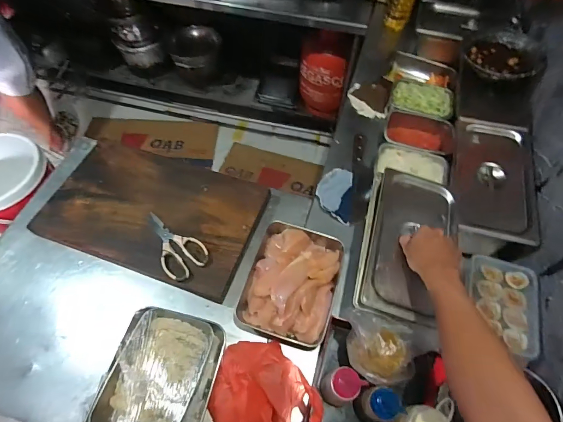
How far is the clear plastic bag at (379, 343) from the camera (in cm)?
62.2
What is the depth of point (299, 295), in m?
0.750
